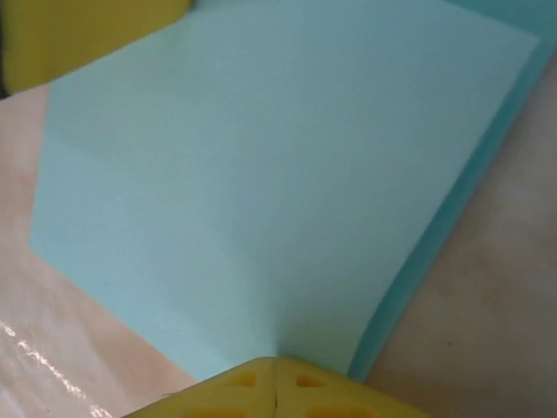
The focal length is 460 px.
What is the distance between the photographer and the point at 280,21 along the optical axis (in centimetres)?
7.7

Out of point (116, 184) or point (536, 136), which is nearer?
point (536, 136)

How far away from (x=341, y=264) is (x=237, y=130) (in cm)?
3.1

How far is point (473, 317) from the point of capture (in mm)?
73

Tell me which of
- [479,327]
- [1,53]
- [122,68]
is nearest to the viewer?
[1,53]

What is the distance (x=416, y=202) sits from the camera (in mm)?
73

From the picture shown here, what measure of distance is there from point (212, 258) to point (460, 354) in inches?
1.98

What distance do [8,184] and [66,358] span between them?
0.169ft

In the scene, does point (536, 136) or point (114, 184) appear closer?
point (536, 136)

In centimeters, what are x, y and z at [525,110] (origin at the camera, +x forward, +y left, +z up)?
(6.3, -3.5, 1.4)

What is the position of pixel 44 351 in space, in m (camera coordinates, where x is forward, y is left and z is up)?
(0.134, 0.069, -0.042)

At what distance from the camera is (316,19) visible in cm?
7.4

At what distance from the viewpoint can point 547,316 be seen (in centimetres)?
6.8

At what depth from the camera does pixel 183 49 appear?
87mm

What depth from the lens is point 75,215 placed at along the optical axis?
4.45 inches

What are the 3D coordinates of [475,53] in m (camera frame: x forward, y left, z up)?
(0.065, -0.028, 0.022)

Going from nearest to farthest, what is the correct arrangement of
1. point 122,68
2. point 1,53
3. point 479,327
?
point 1,53
point 479,327
point 122,68

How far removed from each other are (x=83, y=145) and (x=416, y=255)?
78 mm

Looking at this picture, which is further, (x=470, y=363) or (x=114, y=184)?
(x=114, y=184)

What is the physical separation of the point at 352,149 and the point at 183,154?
0.118 ft

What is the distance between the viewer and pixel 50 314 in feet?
0.419

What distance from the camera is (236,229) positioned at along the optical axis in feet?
0.298

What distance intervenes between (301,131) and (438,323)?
0.131ft
